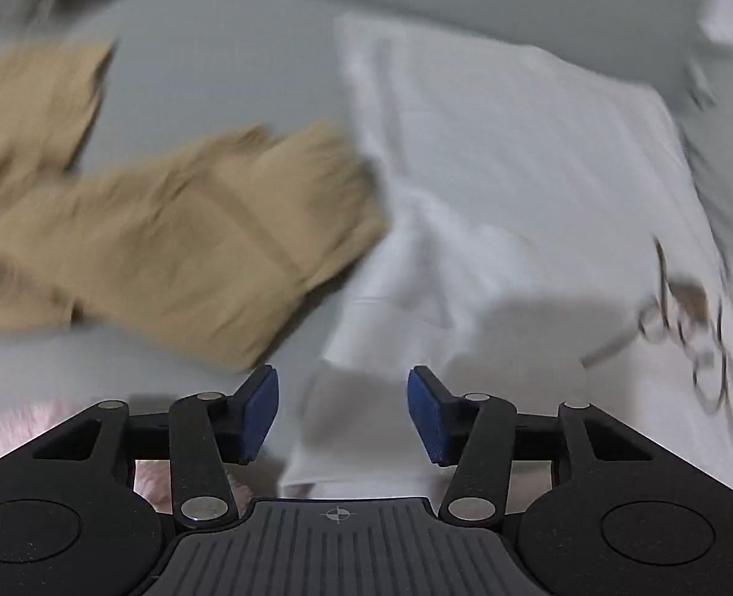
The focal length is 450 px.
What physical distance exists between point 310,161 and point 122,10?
16.60 inches

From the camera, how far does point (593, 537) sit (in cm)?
5.4

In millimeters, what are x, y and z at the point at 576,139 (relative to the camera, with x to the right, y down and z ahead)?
(208, -152, 394)

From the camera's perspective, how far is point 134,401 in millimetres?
188

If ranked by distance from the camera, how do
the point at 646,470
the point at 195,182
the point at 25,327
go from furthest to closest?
the point at 195,182
the point at 25,327
the point at 646,470

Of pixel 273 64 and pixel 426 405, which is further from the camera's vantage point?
pixel 273 64

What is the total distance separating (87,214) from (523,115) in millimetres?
379

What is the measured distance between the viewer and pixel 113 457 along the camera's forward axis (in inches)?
2.80

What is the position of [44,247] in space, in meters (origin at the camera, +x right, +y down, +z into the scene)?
(-0.150, -0.022, 0.172)

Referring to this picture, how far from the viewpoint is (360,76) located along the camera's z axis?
1.241 ft

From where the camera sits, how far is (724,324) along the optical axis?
29.4 cm

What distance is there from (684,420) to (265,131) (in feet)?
1.075

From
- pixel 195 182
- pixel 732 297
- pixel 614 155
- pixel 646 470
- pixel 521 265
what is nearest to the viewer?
pixel 646 470

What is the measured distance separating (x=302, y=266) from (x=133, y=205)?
90 mm

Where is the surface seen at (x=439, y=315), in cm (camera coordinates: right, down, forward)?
(3.9, 0.9, 24.2)

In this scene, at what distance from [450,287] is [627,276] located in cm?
15.7

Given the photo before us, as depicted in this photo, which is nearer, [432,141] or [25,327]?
[25,327]

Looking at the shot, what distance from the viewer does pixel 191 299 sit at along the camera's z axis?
195 millimetres

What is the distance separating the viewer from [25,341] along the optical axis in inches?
7.34

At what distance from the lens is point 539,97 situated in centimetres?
42.0

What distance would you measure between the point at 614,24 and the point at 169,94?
1.838 ft

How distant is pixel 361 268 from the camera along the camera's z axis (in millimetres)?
250

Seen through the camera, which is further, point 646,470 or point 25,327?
point 25,327
